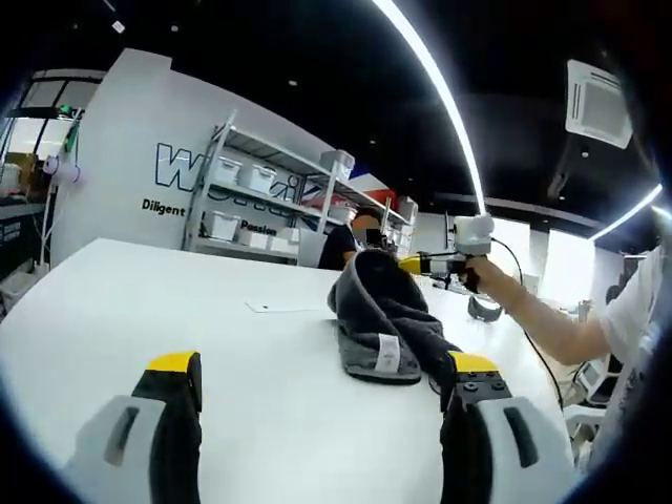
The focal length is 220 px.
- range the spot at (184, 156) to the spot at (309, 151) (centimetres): 197
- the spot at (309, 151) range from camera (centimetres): 328
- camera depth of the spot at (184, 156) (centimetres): 192
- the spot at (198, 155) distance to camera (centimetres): 205
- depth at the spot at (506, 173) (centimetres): 317
